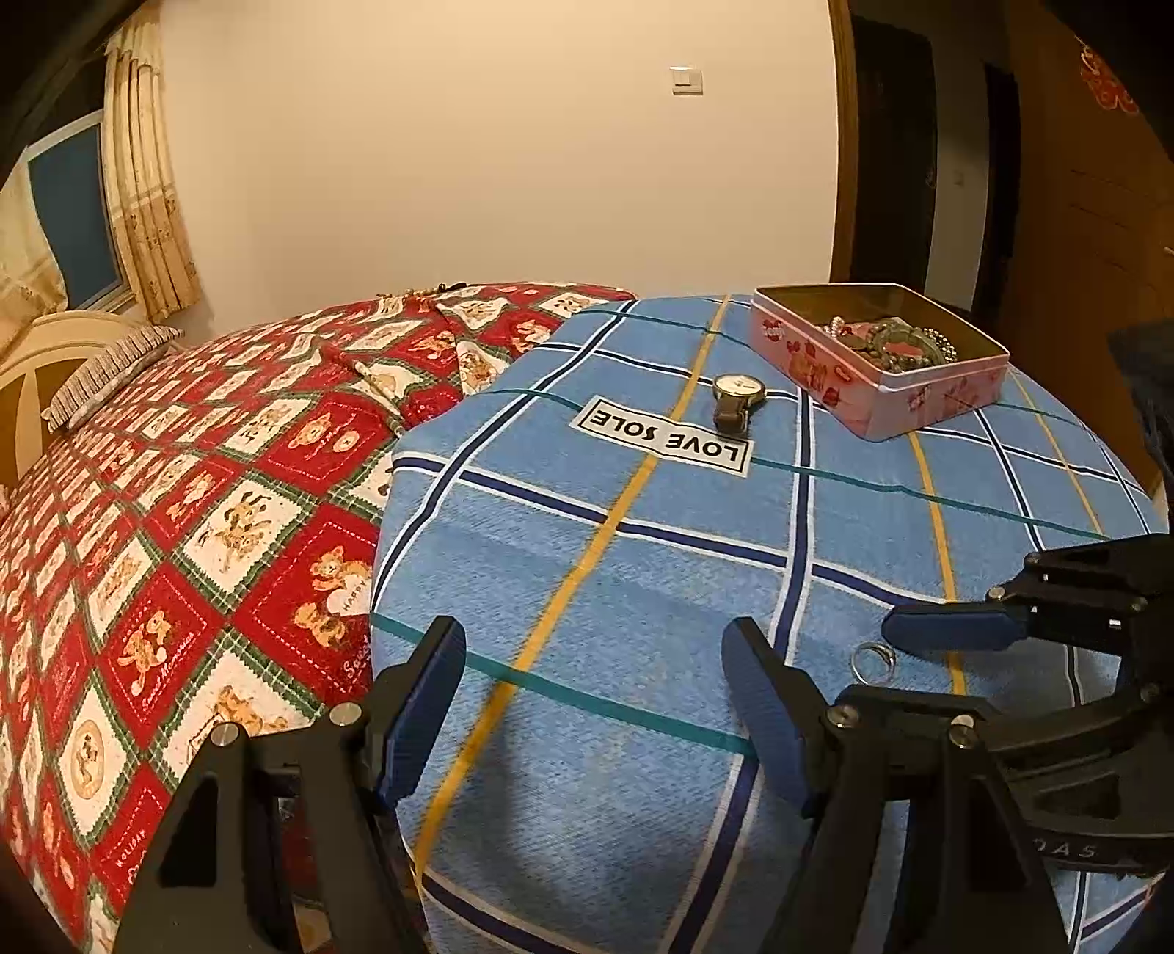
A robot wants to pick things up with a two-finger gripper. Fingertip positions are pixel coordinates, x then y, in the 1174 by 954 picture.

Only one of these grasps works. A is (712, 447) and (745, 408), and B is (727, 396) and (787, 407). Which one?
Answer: A

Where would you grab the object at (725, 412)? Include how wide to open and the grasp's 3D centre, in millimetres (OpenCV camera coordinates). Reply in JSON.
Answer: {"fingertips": [[695, 419], [762, 429]], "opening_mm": 41, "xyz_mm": [81, -48, 254]}

